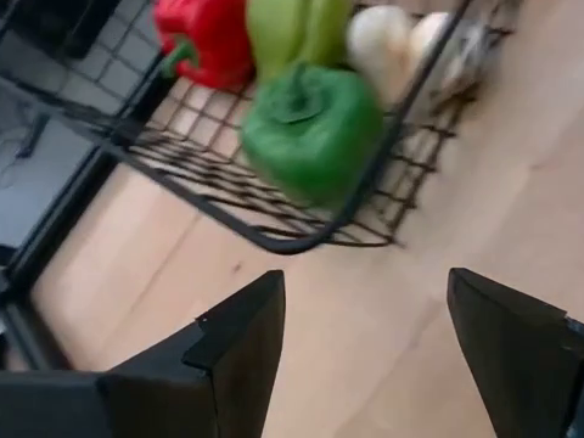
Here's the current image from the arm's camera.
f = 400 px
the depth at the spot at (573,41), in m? 0.217 metres.
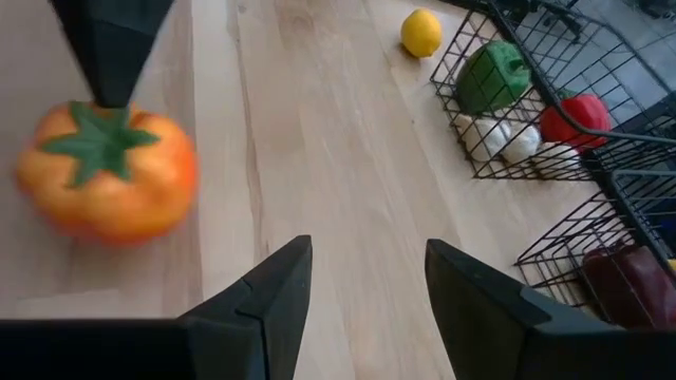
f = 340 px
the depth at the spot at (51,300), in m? 0.191 metres.
